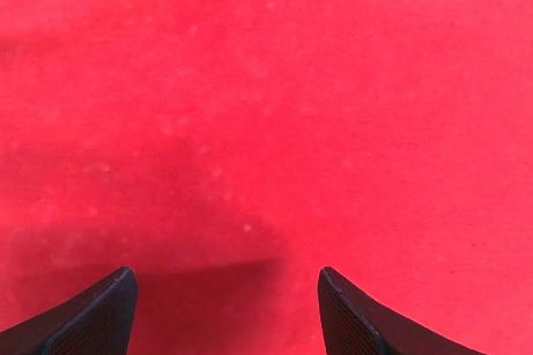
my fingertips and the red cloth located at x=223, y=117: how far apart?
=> 56 millimetres
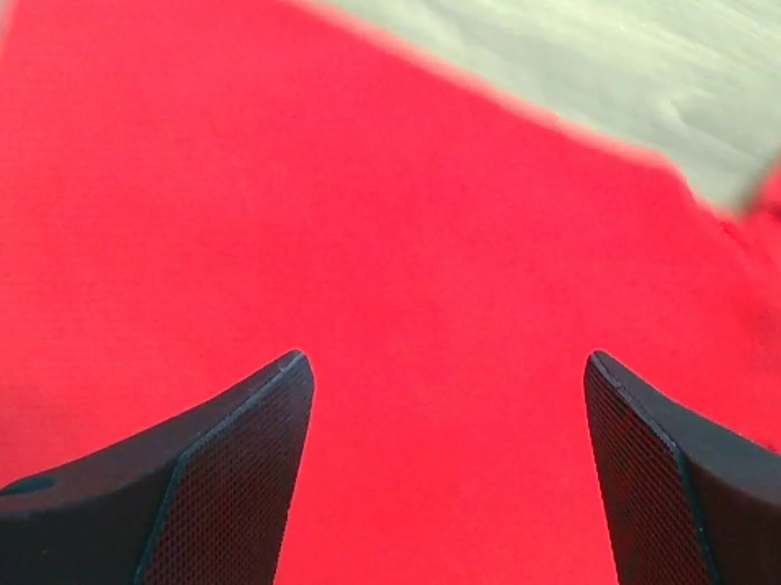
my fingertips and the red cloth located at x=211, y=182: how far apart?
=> 153 millimetres
